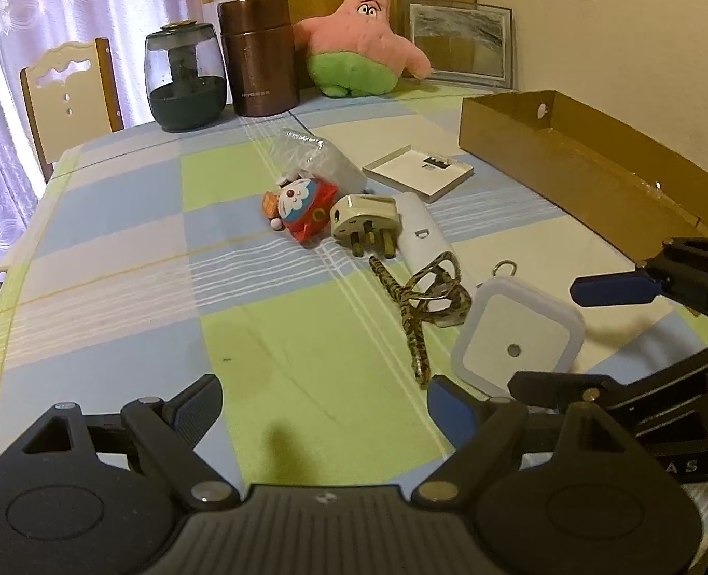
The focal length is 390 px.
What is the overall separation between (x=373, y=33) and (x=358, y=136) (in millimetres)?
201

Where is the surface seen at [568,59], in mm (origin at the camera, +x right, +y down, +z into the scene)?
(384, -394, 514)

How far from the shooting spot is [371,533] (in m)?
0.05

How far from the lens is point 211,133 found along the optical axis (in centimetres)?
49.1

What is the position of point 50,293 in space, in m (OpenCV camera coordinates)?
(-0.258, 0.005, 0.256)

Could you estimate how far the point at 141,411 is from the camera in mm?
85

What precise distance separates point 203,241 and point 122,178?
8.22 inches

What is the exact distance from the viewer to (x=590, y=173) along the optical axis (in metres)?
0.29

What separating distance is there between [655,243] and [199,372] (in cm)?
36.6

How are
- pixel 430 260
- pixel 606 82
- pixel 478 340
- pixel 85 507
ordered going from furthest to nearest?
1. pixel 606 82
2. pixel 430 260
3. pixel 478 340
4. pixel 85 507

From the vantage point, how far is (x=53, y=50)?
2.408 feet

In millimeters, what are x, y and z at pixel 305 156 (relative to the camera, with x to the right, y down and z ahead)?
(-37, -102, 288)

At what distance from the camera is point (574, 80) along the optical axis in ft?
1.72

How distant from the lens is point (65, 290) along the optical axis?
260mm

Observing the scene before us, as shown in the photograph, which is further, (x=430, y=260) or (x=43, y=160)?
(x=43, y=160)

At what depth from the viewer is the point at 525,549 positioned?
0.145ft

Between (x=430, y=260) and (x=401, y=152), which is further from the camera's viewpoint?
(x=401, y=152)

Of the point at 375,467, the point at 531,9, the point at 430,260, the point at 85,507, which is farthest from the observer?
the point at 531,9

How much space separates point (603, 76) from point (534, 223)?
15.86 inches

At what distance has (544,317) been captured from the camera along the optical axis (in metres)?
0.17

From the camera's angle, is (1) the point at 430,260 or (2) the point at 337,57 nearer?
(1) the point at 430,260

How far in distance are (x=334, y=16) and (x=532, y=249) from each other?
489 mm

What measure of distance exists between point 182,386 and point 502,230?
0.905 ft
